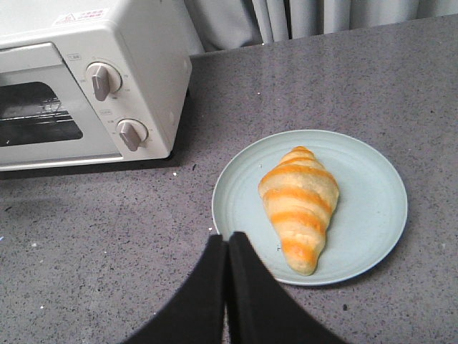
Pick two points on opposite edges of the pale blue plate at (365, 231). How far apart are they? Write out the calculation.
Physical size ≈ 19.7 cm
Edge pixels: (243, 150), (382, 258)
Apparent size = √((382 − 243)² + (258 − 150)²) = 176 px
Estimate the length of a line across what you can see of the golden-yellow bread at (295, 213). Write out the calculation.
Physical size ≈ 7.6 cm
Edge pixels: (272, 223), (338, 195)
Apparent size = √((338 − 272)² + (223 − 195)²) = 72 px
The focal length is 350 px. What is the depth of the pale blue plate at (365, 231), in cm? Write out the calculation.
Depth = focal length × physical size / apparent size = 350 × 19.7 / 176 = 39.2 cm
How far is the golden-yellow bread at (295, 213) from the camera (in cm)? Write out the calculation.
Depth = focal length × physical size / apparent size = 350 × 7.6 / 72 = 36.9 cm
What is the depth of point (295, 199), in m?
0.349
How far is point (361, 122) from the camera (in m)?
0.465
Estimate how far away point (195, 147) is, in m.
0.497
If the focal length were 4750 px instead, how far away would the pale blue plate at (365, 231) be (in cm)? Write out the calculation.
Depth = focal length × physical size / apparent size = 4750 × 19.7 / 176 = 531.7 cm
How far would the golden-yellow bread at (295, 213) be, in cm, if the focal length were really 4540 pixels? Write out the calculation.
Depth = focal length × physical size / apparent size = 4540 × 7.6 / 72 = 479.2 cm
